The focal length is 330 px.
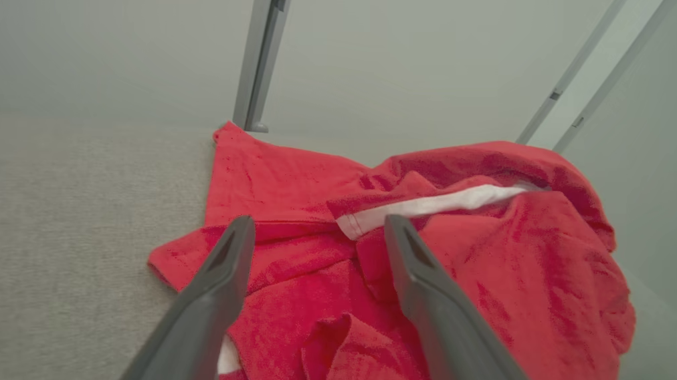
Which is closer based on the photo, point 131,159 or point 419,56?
point 131,159

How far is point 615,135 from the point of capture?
94.4 cm

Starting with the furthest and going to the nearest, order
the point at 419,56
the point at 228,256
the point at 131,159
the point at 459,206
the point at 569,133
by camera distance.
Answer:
the point at 569,133 → the point at 419,56 → the point at 131,159 → the point at 459,206 → the point at 228,256

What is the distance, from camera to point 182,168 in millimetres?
281

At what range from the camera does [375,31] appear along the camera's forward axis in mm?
719

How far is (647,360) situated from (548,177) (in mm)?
214

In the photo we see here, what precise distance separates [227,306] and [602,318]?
0.23 metres

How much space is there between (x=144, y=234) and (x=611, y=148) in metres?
1.18

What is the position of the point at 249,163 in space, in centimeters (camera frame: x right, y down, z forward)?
(-7.8, -2.3, 28.6)

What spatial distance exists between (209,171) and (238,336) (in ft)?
0.56

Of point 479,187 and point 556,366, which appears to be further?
point 479,187

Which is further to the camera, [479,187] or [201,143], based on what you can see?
[201,143]

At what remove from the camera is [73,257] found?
0.570 ft

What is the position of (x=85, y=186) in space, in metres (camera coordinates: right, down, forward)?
(-0.178, -0.003, 0.222)

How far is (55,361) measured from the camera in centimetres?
13.2

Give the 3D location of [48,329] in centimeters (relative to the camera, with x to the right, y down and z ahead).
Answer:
(-13.4, 6.5, 14.1)

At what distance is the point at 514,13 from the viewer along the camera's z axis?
864 millimetres

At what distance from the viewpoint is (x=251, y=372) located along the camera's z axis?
0.494 ft

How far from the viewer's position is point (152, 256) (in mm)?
174

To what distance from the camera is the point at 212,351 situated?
70 millimetres

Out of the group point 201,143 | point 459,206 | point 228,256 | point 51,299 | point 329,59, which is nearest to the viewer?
point 228,256

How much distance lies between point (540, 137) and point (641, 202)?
403 mm

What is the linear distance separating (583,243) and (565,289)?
36 mm
